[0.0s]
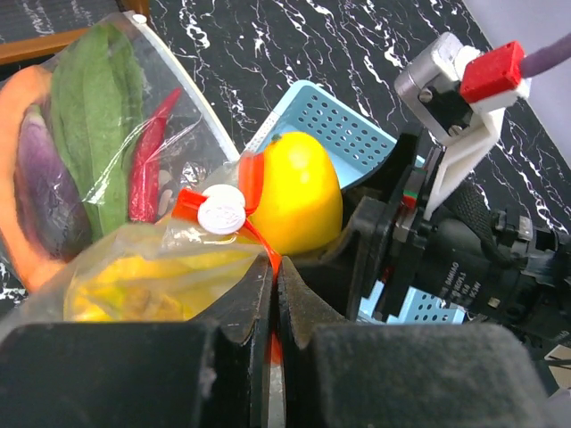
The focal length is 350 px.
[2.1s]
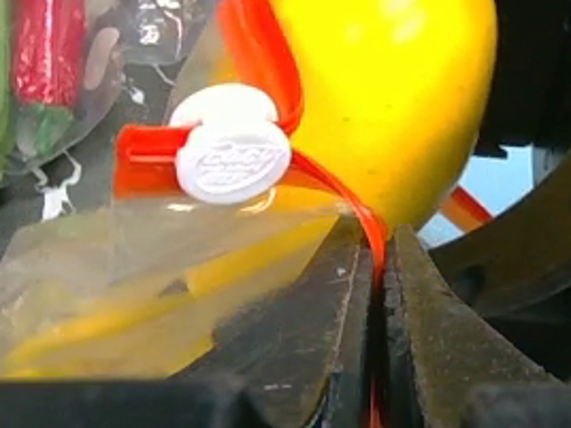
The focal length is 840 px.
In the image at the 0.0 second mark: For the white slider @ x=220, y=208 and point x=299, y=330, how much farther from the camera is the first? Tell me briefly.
Estimated 10.8 centimetres.
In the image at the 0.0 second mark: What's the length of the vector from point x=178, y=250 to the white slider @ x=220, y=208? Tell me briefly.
Roughly 3.1 centimetres.
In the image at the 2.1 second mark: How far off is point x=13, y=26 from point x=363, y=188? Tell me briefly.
Around 25.4 centimetres, point to point.
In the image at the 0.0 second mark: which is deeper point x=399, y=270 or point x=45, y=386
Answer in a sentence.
Point x=399, y=270 lies farther out.
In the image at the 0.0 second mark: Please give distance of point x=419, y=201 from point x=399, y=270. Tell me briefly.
approx 3.8 centimetres
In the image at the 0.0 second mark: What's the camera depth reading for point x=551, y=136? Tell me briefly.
64.1 centimetres or so.
